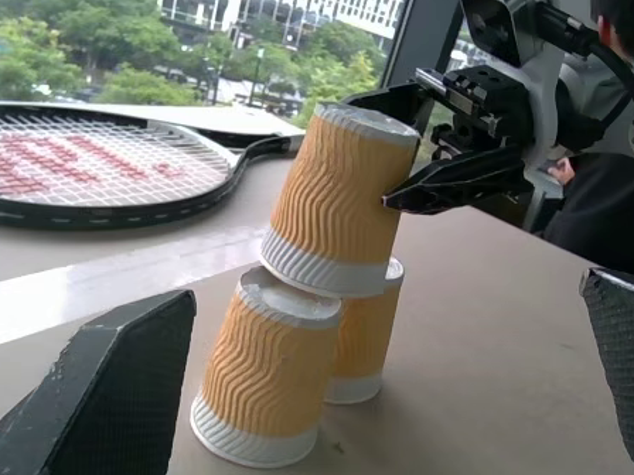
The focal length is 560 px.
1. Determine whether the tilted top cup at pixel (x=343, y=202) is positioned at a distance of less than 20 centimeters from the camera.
No
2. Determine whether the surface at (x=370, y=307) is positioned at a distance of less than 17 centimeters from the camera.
No
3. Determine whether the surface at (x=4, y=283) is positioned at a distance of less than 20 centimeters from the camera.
No
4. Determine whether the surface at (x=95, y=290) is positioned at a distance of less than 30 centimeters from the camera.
No
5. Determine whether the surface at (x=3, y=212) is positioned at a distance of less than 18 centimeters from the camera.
No
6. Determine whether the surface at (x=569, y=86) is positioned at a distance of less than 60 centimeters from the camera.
Yes
